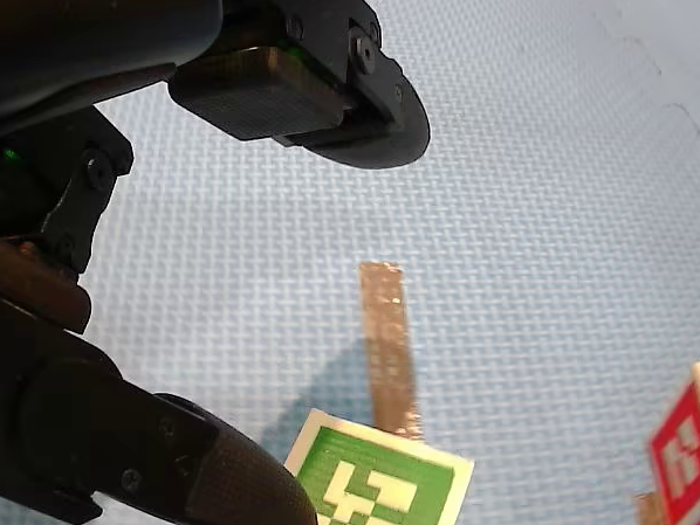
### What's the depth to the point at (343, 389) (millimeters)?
199

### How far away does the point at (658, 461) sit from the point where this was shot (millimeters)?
186

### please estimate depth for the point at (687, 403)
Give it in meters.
0.170

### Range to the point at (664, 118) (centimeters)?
30.8

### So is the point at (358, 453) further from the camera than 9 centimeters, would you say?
yes

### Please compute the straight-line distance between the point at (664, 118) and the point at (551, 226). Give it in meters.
0.100

